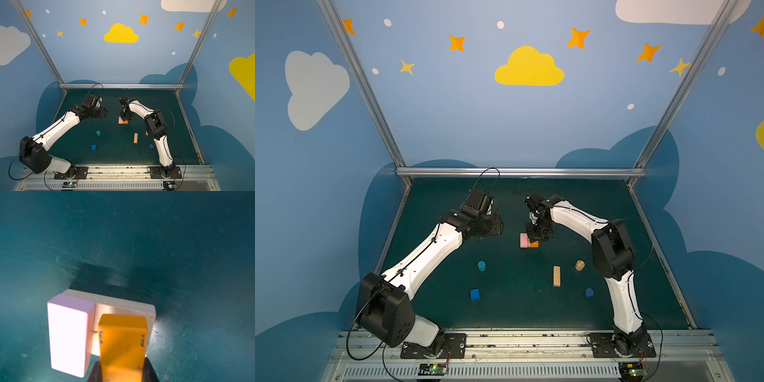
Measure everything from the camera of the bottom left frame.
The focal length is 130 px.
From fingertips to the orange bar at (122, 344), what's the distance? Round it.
approximately 0.03 m

